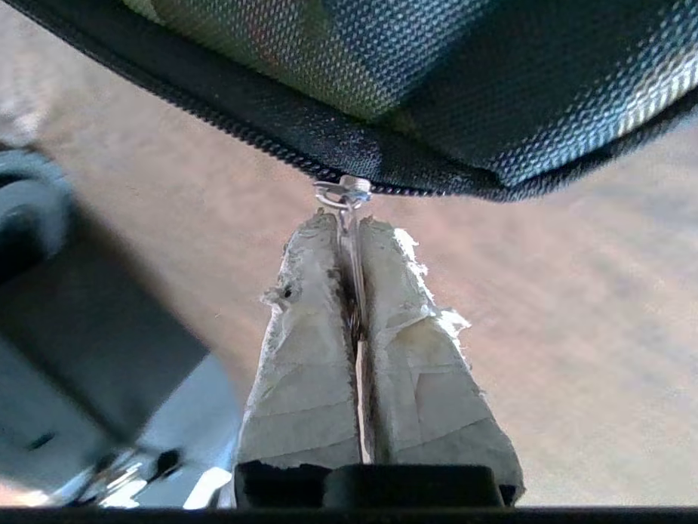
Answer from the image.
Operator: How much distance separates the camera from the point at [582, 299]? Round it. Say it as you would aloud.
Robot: Thirty-one centimetres.
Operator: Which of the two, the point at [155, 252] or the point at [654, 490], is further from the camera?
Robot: The point at [155, 252].
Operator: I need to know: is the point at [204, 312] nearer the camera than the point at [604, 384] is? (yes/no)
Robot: No.
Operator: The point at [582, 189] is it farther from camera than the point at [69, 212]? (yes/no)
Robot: No.
